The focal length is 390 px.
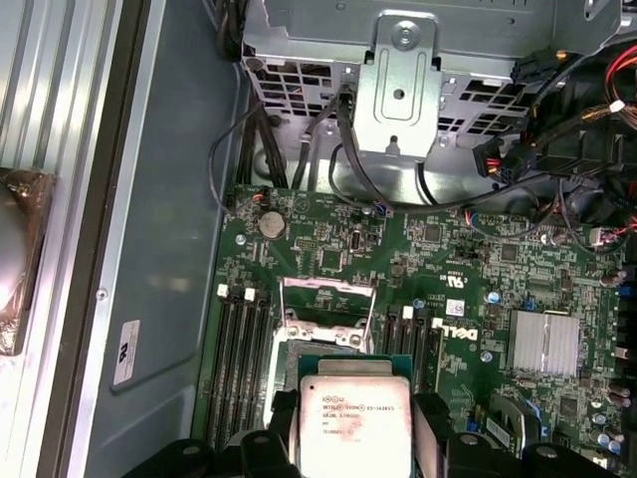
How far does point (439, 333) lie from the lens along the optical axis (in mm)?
290

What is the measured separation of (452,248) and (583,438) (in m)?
0.16

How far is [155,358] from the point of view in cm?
22.7

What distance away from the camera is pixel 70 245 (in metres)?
0.34

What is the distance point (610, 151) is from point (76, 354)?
0.29 metres

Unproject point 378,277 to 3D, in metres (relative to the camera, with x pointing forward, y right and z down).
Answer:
(0.299, 0.046, 0.025)

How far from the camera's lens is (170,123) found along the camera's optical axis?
0.645ft

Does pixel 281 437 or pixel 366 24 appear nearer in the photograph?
pixel 281 437

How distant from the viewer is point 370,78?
0.752 ft

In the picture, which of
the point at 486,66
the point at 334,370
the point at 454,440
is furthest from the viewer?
the point at 486,66

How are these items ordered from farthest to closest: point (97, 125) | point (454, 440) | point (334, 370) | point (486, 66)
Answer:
point (97, 125)
point (486, 66)
point (334, 370)
point (454, 440)

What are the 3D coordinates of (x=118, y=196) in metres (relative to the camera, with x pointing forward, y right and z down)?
(0.161, -0.082, -0.020)

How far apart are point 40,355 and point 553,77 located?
1.418ft

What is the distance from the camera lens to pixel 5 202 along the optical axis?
0.32 metres

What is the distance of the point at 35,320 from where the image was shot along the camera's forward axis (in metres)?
0.34

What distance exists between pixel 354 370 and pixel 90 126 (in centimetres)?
33.3

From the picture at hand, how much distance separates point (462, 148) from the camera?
1.045 ft

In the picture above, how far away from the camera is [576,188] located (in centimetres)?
27.9

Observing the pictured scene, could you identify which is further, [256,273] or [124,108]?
[256,273]

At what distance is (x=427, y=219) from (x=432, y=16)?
137 millimetres

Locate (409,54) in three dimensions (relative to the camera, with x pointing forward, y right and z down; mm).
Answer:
(229, 53, -111)

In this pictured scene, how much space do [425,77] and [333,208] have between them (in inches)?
4.59

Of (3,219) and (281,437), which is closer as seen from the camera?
(281,437)
